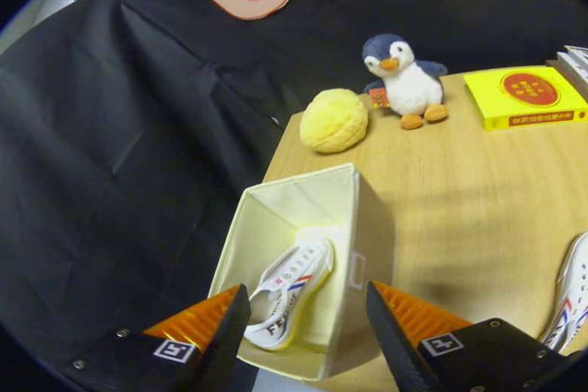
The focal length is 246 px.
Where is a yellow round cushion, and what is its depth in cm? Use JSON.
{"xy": [333, 120], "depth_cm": 47.6}
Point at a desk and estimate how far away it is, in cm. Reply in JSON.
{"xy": [475, 207], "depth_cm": 30.2}
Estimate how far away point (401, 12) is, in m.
0.440
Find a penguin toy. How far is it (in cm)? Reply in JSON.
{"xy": [404, 83], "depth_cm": 40.9}
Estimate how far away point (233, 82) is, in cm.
90.1
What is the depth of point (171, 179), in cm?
78.9
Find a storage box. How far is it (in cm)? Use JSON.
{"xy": [365, 238], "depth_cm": 24.8}
